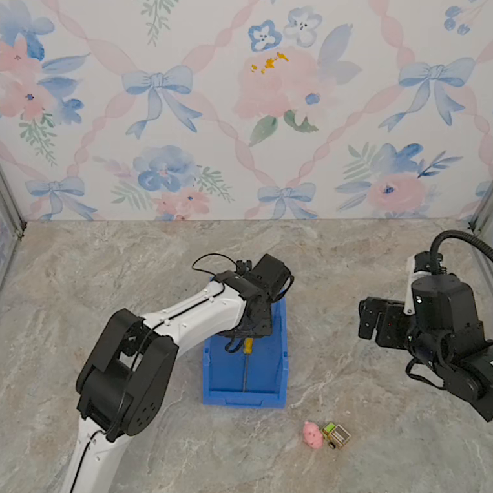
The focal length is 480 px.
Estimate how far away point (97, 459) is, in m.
0.592
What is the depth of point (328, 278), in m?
1.123
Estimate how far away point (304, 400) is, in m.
0.935
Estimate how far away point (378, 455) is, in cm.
87.2
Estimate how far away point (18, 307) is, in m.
1.072
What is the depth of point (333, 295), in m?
1.091
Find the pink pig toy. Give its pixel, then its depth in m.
(311, 434), 0.861 m
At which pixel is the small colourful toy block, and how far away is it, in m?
(335, 437), 0.852 m
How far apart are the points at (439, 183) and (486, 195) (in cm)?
13.0
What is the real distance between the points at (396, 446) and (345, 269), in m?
0.416
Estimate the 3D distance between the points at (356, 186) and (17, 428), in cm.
91.4
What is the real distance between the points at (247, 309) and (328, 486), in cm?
36.5
